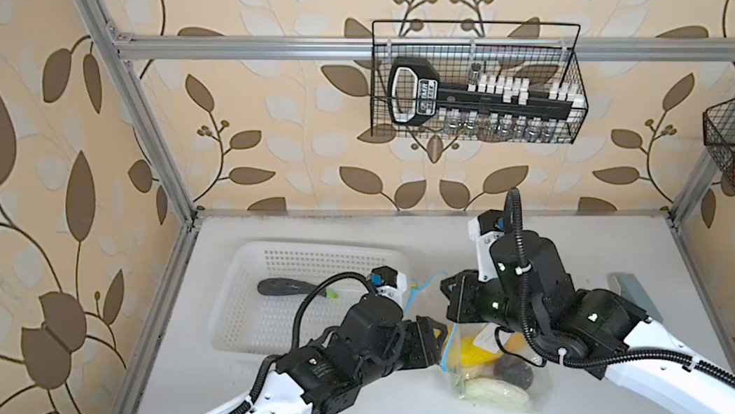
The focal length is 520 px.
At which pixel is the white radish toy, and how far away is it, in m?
(505, 395), 0.880 m
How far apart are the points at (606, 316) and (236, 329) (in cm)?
70.2
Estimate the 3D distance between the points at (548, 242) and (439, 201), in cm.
71.6
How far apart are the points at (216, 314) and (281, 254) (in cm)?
17.8
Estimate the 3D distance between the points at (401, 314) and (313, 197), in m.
0.693
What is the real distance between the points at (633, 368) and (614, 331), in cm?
4.1
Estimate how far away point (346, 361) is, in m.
0.608
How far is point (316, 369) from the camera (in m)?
0.580
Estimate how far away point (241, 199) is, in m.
1.245
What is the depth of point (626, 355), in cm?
49.5
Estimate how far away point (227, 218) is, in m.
1.229
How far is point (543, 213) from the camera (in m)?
1.266
